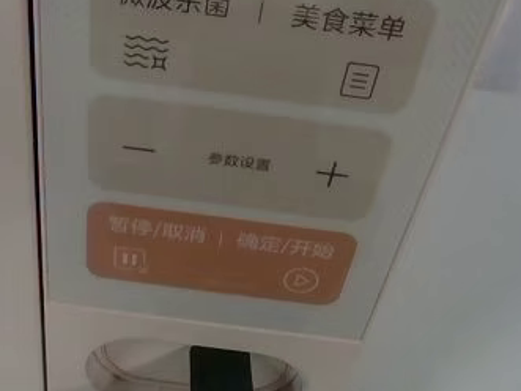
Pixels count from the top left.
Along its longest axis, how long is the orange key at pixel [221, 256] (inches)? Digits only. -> 2.3
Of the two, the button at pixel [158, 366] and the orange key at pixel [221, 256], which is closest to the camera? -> orange key
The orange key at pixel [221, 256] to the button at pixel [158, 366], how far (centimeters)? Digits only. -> 4.7
